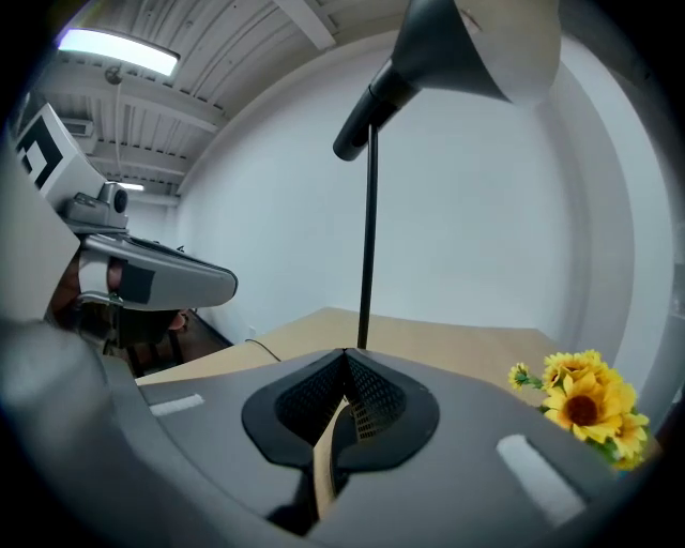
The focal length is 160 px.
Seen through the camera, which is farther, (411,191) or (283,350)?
(411,191)

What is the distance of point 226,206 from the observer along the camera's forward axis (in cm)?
129.3

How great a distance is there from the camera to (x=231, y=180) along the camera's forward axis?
1239mm

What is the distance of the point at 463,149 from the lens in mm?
480

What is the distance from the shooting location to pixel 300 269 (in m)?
0.890

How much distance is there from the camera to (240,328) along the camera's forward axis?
1.295 m

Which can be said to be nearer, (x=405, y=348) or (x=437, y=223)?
(x=405, y=348)

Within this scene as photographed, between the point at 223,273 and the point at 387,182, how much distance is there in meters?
0.721

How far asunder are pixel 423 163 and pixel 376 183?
2.054 feet

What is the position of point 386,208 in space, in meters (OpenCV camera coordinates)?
(0.181, -0.269, 0.653)

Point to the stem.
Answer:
(370, 240)

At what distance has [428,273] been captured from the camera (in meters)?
0.593

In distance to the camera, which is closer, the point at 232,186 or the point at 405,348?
the point at 405,348

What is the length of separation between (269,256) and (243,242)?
1.202ft

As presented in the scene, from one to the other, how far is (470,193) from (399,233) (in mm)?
330

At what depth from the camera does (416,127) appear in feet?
1.817

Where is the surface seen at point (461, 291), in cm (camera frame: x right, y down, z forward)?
(44.9, 7.9, 53.8)

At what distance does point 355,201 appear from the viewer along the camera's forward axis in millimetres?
715
